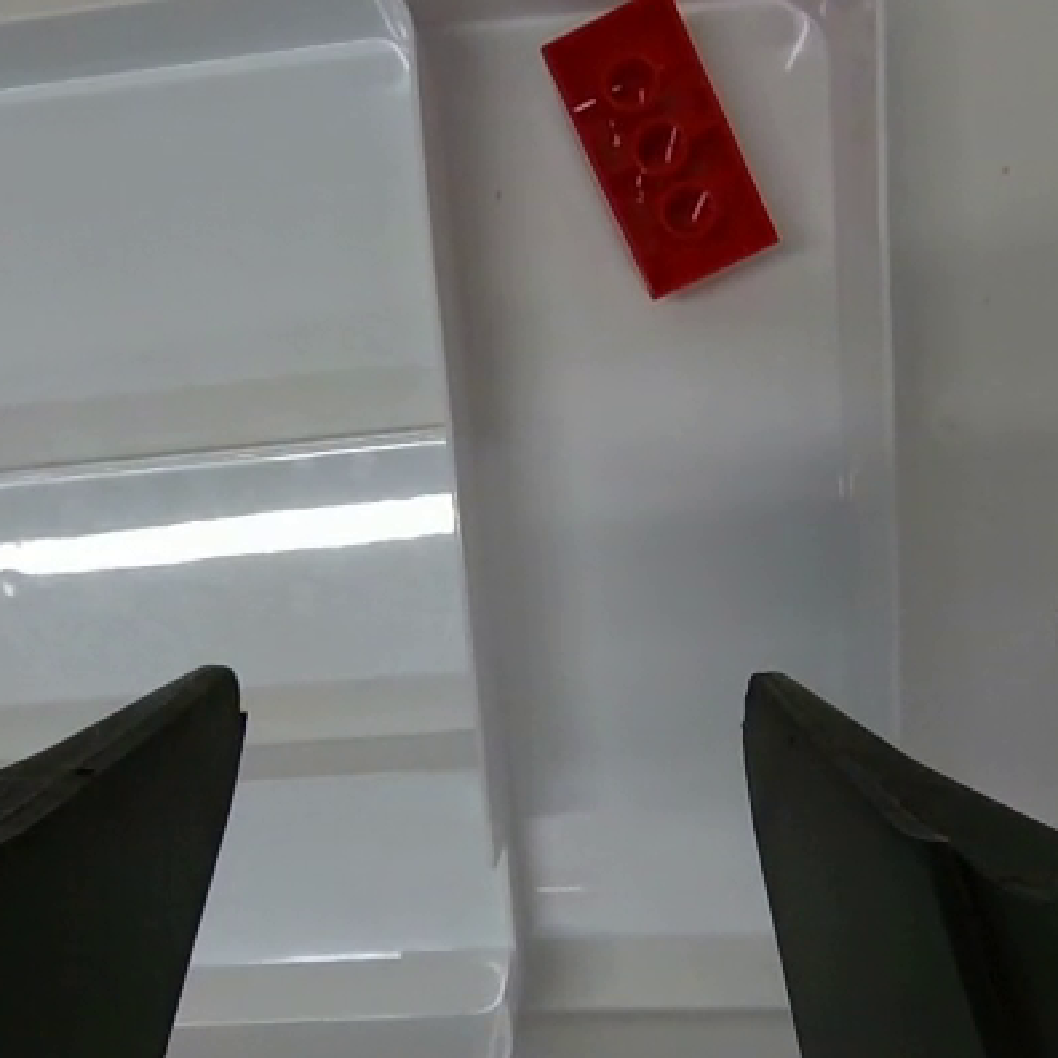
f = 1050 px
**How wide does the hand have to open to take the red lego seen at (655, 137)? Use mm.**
32

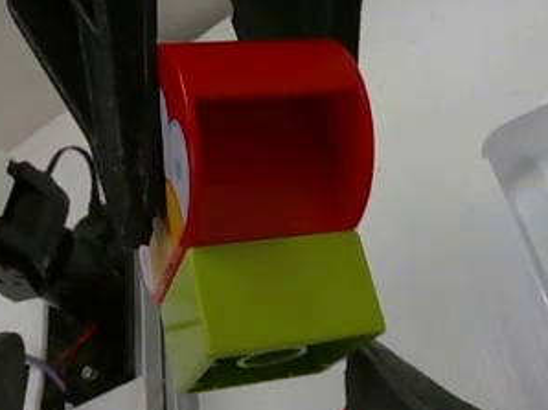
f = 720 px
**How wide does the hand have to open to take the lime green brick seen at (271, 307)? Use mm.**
40

